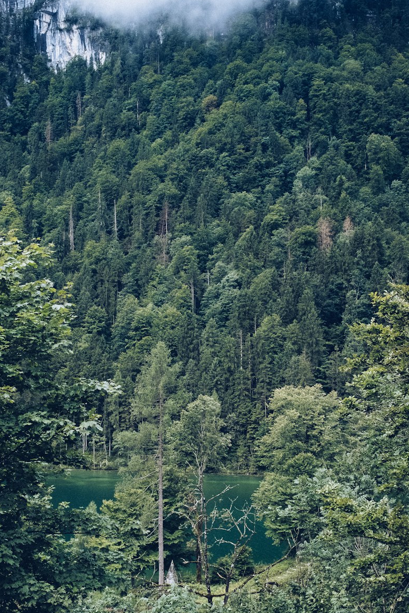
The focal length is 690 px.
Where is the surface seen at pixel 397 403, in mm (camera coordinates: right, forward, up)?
(4193, 14986, -2115)

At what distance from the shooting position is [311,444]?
142ft

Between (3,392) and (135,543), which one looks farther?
(135,543)

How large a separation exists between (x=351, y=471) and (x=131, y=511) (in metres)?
12.8

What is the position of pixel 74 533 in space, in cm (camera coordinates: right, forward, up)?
(-265, 1374, -464)

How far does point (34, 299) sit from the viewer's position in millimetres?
13664

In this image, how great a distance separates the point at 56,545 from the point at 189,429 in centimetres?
3247

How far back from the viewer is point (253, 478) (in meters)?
75.2

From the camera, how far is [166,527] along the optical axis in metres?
36.5

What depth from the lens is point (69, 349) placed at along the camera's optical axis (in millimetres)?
13774

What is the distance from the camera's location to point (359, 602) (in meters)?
13.8

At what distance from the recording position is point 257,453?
67810 mm

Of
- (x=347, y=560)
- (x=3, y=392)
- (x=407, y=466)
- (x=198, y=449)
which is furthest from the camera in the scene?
(x=198, y=449)

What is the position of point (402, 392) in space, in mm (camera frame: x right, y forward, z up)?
(4279, 14905, -1864)

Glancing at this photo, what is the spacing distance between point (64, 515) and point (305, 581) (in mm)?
7726

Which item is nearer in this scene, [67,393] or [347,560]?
[67,393]

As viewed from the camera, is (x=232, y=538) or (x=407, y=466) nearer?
(x=407, y=466)

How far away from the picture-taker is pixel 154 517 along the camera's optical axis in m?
34.3

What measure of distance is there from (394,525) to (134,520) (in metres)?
21.0

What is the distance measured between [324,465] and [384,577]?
25.2 m

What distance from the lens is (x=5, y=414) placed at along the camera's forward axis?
12.5 m

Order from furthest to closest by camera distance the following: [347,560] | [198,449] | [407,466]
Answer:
[198,449] > [347,560] > [407,466]

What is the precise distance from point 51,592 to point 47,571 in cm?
46
